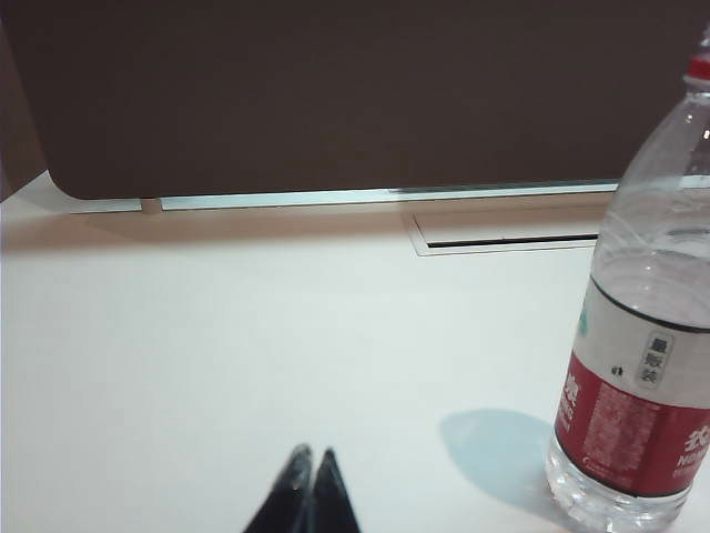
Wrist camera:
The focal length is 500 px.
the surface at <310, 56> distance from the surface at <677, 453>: 48 centimeters
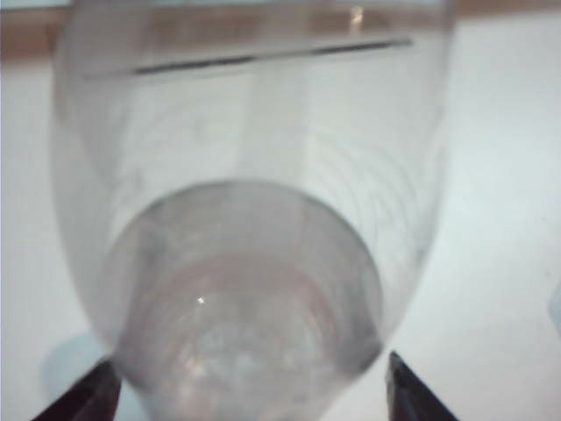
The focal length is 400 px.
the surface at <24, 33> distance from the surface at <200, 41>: 16 centimeters
